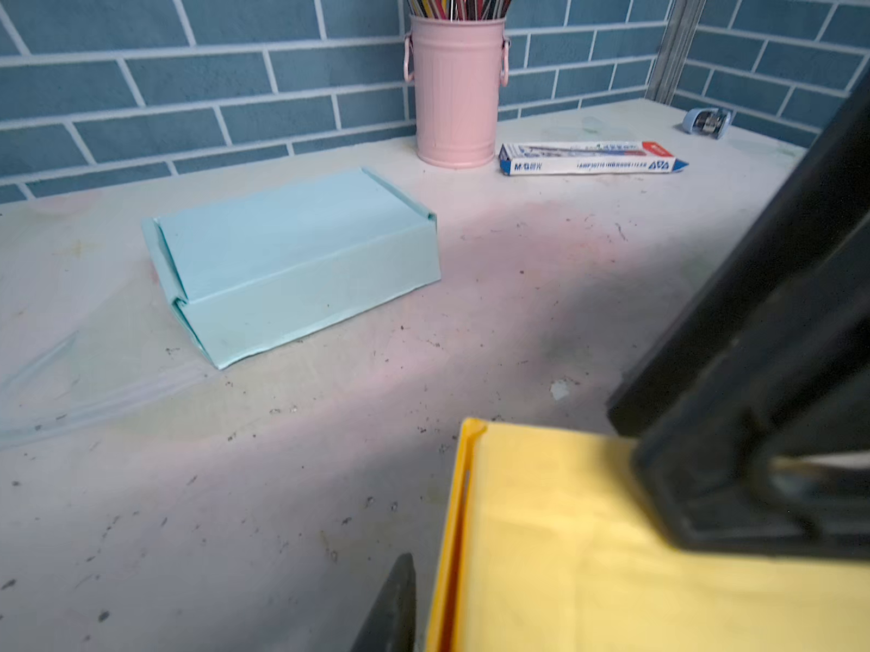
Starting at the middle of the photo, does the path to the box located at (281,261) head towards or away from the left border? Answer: Towards.
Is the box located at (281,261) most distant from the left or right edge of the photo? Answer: Right.
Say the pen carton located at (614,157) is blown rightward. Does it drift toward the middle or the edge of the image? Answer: The edge.
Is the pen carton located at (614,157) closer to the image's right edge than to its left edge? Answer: Yes.
